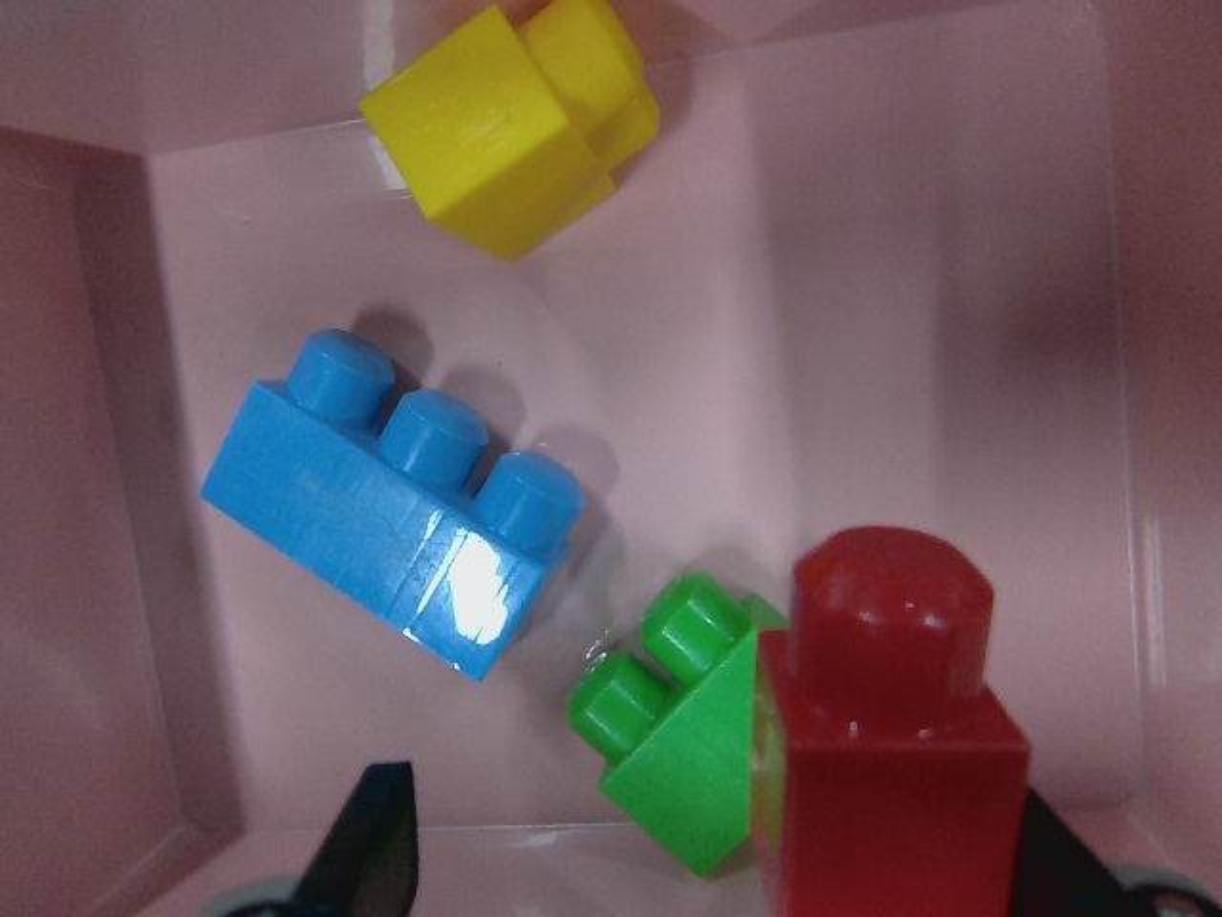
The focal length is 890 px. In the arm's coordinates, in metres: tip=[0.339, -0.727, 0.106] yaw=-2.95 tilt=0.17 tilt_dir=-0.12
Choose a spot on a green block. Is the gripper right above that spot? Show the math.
Green block: at (667, 728)
Going straight down, the gripper lands at: (707, 663)
Offset right in the picture ≈ -0.012 m
Offset up in the picture ≈ -0.018 m
Picture right, in the arm's axes = (cos(yaw), sin(yaw)) = (cos(-2.95), sin(-2.95)) = (-0.982, -0.190)
Picture up, in the arm's axes = (-sin(yaw), cos(yaw)) = (0.190, -0.982)
Move = offset right · picture right + offset up · picture up = -0.012 · (-0.982, -0.190) + (-0.018) · (0.190, -0.982) = (0.008, 0.020) m
Target = tip + move = (0.339, -0.727) + (0.008, 0.020) = (0.347, -0.707) m
Distance to move = √(0.008² + 0.020²) = 0.022 m
Lined up (within 0.02 m)? 0.022 ≥ 0.02, so no
